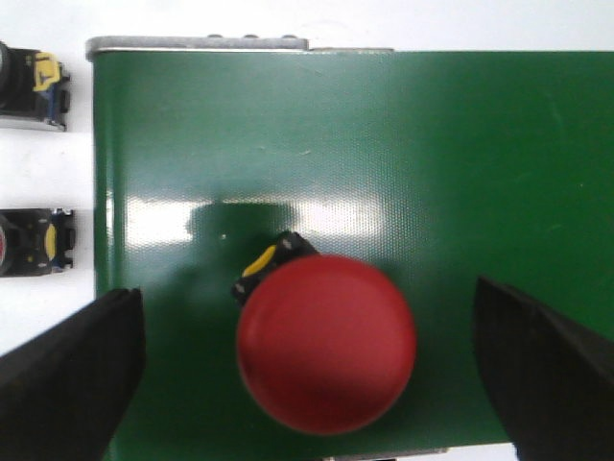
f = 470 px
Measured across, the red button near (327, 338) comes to 4.4 cm.
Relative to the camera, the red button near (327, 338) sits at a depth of 11.2 cm.
